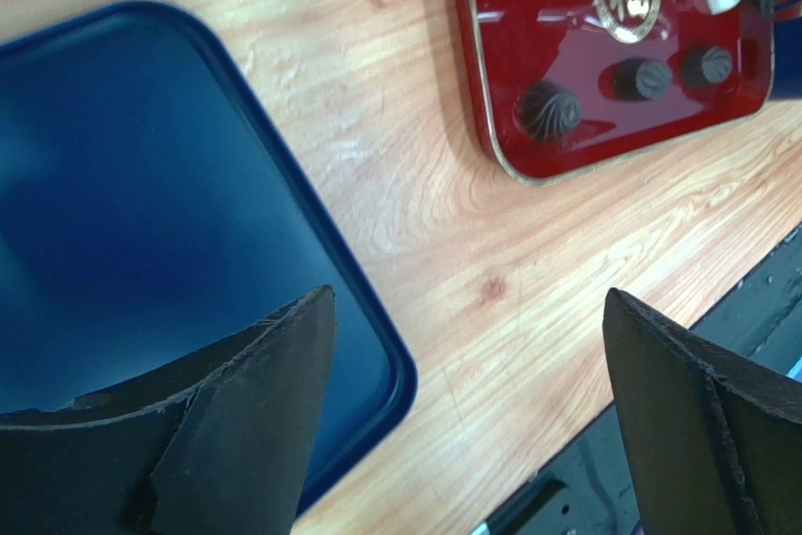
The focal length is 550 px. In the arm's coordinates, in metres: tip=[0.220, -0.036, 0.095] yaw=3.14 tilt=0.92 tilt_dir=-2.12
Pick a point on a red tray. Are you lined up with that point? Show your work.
Red tray: pixel (541, 30)
Spot straight below the gripper: (348, 260)
Gap right in the picture ≈ 0.102 m
Gap up in the picture ≈ 0.104 m
Picture right, in the arm's axes = (cos(yaw), sin(yaw)) = (cos(3.14), sin(3.14)) = (-1.000, 0.002)
Picture up, in the arm's axes = (-sin(yaw), cos(yaw)) = (-0.002, -1.000)
Move = gap right * picture right + gap up * picture up = 0.102 * (-1.000, 0.002) + 0.104 * (-0.002, -1.000) = (-0.102, -0.104) m
New position = tip + move = (0.220, -0.036) + (-0.102, -0.104) = (0.118, -0.140) m
Length of the move = sqrt((-0.102)^2 + (-0.104)^2) = 0.146 m
Lined up (within 0.02 m)? 0.146 >= 0.02, so no
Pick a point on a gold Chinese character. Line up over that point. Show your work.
Gold Chinese character: pixel (630, 1)
Spot straight below the gripper: (348, 260)
Gap right in the picture ≈ 0.166 m
Gap up in the picture ≈ 0.129 m
Picture right, in the arm's axes = (cos(yaw), sin(yaw)) = (cos(3.14), sin(3.14)) = (-1.000, 0.002)
Picture up, in the arm's axes = (-sin(yaw), cos(yaw)) = (-0.002, -1.000)
Move = gap right * picture right + gap up * picture up = 0.166 * (-1.000, 0.002) + 0.129 * (-0.002, -1.000) = (-0.166, -0.129) m
New position = tip + move = (0.220, -0.036) + (-0.166, -0.129) = (0.054, -0.165) m
Length of the move = sqrt((-0.166)^2 + (-0.129)^2) = 0.210 m
Lined up before moving (within 0.02 m)? 0.210 >= 0.02, so no
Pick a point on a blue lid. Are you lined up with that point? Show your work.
Blue lid: pixel (129, 226)
Spot straight below the gripper: (348, 260)
Gap right in the picture ≈ -0.075 m
Gap up in the picture ≈ 0.018 m
Picture right, in the arm's axes = (cos(yaw), sin(yaw)) = (cos(3.14), sin(3.14)) = (-1.000, 0.002)
Picture up, in the arm's axes = (-sin(yaw), cos(yaw)) = (-0.002, -1.000)
Move = gap right * picture right + gap up * picture up = -0.075 * (-1.000, 0.002) + 0.018 * (-0.002, -1.000) = (0.075, -0.018) m
New position = tip + move = (0.220, -0.036) + (0.075, -0.018) = (0.295, -0.054) m
Length of the move = sqrt(0.075^2 + (-0.018)^2) = 0.077 m
Lined up (within 0.02 m)? 0.077 >= 0.02, so no
